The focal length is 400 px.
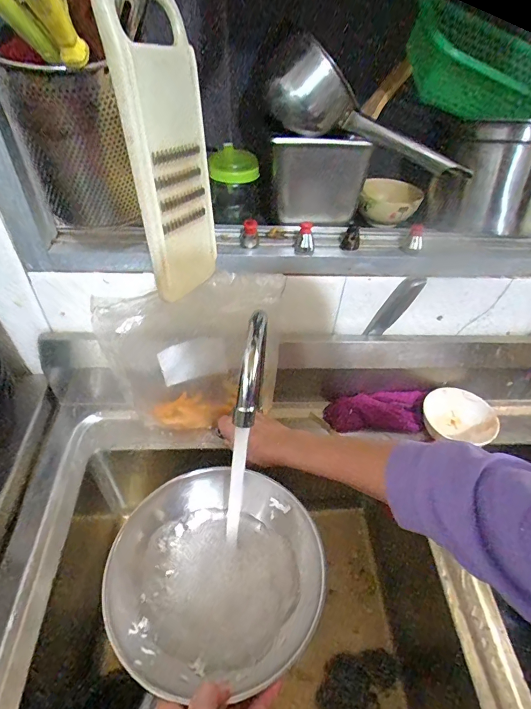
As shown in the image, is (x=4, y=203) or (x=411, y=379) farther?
(x=411, y=379)

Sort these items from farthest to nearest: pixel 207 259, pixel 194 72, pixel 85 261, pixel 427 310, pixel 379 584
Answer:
pixel 379 584 > pixel 427 310 > pixel 85 261 > pixel 207 259 > pixel 194 72

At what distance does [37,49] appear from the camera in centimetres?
28.3

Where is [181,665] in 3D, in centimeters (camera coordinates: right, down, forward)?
(-7.7, 28.3, 36.9)

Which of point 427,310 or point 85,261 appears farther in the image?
point 427,310

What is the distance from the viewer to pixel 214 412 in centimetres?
64.9

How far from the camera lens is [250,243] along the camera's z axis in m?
0.569

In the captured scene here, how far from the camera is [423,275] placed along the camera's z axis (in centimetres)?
60.4

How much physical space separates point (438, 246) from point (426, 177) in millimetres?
95

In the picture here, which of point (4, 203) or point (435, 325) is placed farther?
point (435, 325)

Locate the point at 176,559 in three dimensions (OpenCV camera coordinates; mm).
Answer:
(-99, 226, 447)

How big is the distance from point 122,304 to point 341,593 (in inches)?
24.47

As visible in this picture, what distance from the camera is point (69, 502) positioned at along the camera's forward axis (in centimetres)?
60.3

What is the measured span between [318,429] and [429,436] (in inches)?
7.26

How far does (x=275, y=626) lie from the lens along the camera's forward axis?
40.1 centimetres

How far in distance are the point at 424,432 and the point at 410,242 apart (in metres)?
0.315

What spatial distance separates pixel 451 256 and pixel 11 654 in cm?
76.0

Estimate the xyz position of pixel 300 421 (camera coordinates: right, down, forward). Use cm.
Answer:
(6.0, 11.3, 68.3)

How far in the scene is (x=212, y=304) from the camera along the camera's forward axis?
20.12 inches

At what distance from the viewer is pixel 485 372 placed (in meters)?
0.702

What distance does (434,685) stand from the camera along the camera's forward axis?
2.075 feet

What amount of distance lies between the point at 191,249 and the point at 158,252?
60 mm

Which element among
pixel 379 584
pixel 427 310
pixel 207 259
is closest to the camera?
pixel 207 259
